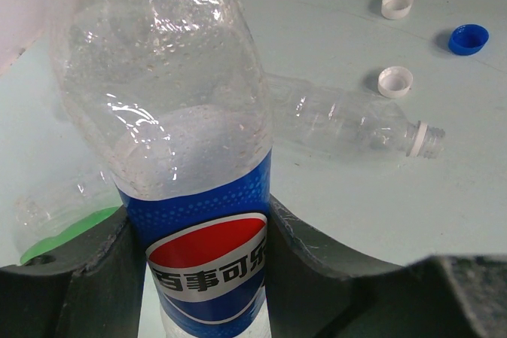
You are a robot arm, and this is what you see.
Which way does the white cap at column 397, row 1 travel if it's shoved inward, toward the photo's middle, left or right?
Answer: left
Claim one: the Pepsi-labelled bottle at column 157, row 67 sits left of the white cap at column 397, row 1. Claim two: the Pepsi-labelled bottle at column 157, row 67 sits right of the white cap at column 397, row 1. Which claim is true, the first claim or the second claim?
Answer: the first claim
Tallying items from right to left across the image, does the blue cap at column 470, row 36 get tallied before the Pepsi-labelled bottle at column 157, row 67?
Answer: yes
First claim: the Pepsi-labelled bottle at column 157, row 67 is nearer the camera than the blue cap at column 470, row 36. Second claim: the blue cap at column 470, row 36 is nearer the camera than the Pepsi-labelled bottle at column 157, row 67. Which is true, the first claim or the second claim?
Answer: the first claim
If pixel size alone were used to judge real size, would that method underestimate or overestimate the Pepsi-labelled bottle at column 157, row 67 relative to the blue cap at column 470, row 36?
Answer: overestimate
